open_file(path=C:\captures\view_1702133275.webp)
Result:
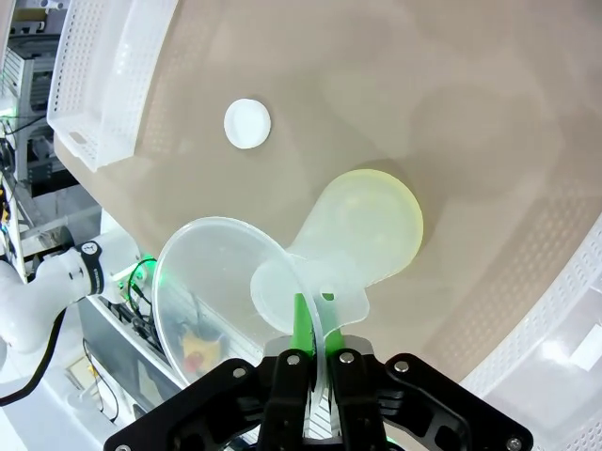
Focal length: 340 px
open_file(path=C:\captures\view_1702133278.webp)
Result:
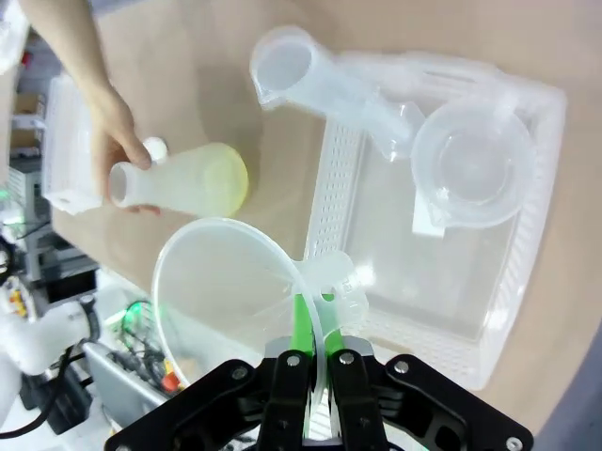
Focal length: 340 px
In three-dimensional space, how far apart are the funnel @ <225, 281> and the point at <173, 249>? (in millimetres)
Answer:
It's about 33 millimetres.
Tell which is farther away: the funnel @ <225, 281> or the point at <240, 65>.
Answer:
The point at <240, 65>, it's more distant.
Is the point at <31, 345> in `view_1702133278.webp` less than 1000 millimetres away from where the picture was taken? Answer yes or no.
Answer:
yes
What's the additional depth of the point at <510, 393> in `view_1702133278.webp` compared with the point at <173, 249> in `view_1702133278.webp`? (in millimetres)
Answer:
Just about 152 millimetres.
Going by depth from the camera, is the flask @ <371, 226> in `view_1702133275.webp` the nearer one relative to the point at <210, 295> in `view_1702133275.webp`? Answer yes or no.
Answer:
no
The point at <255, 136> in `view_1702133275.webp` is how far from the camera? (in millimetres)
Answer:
I'd estimate 350 millimetres.
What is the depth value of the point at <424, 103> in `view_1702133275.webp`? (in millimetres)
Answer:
I'd say 269 millimetres.
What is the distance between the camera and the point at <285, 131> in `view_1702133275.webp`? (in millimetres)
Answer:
It's roughly 338 millimetres from the lens.
